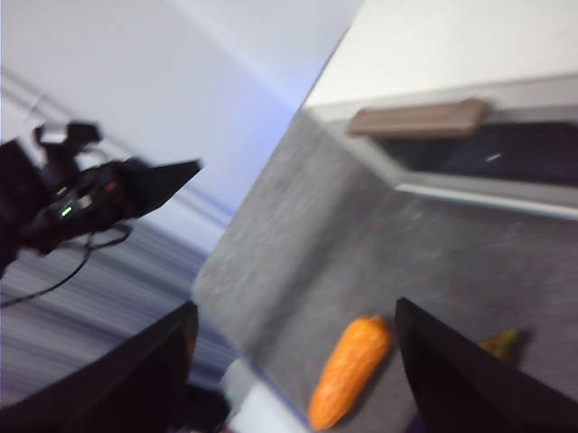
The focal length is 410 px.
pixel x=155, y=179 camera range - 16.5 inches
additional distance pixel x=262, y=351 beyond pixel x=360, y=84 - 8.8 inches
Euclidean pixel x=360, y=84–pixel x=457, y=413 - 13.4 inches
